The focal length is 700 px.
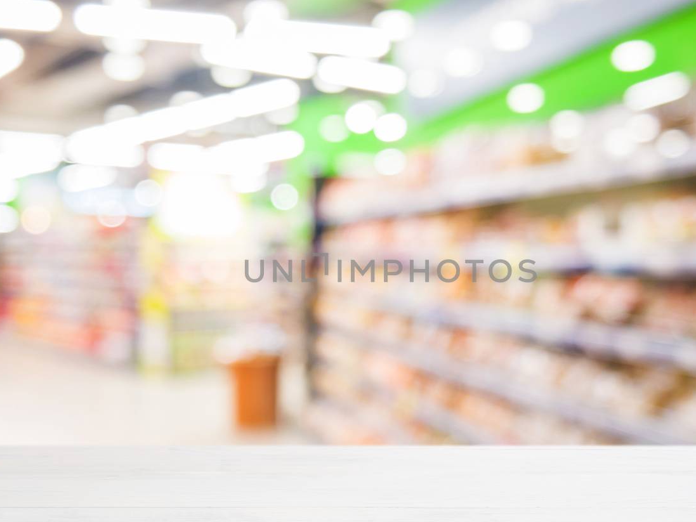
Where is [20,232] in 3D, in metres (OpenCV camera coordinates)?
(-6.72, -0.58, 14.75)

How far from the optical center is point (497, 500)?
72 centimetres

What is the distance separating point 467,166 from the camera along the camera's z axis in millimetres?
4026

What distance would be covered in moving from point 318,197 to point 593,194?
119 inches

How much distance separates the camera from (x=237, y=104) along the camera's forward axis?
10.6 meters

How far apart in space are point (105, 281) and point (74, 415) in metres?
4.73

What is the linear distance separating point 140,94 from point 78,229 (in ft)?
8.85

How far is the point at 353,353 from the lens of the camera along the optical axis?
5.46 metres

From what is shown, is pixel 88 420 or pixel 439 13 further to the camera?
pixel 88 420

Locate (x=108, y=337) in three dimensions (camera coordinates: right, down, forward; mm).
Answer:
(-3571, 1143, 10647)

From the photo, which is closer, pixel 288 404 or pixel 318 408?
pixel 318 408

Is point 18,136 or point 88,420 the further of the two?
point 18,136

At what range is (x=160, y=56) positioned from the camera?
31.1ft

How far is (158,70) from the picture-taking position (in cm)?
1047

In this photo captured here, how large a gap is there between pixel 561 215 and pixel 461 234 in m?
0.62

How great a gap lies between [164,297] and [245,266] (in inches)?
42.5

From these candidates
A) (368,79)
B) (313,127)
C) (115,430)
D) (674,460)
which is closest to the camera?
(674,460)

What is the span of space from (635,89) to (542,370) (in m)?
1.58

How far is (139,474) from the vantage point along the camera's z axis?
2.67 feet

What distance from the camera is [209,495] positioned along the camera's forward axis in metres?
0.75

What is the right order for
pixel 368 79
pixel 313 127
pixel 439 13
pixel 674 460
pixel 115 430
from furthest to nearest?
pixel 313 127
pixel 368 79
pixel 115 430
pixel 439 13
pixel 674 460

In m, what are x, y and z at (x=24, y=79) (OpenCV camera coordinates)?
(-5.23, -2.94, 11.64)

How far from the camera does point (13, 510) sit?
72 centimetres
